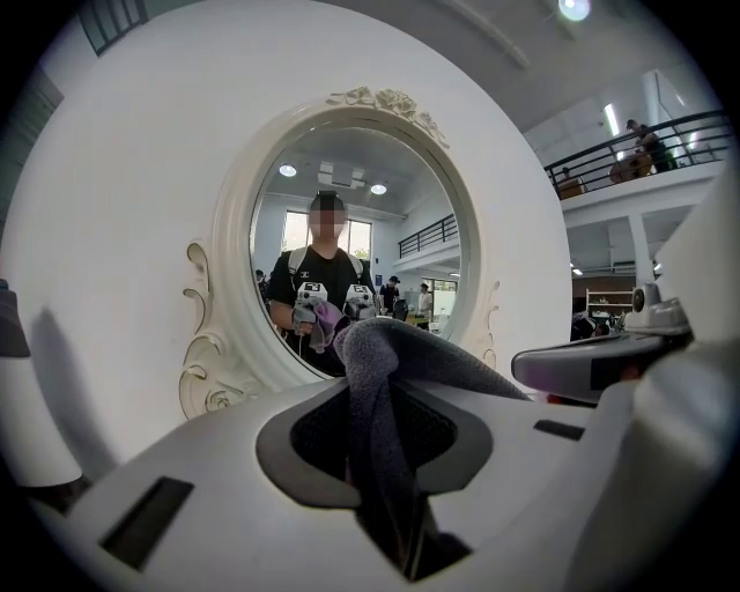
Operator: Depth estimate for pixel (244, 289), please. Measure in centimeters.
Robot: That's 20.1cm.
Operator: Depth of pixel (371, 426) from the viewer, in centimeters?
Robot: I'd say 8.2cm.
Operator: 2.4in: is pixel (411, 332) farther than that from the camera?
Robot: Yes
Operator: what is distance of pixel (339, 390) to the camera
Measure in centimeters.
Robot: Roughly 7.7cm from the viewpoint.
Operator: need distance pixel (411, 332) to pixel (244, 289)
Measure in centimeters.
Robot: 21.6cm or so.
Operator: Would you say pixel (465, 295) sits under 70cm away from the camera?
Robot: Yes
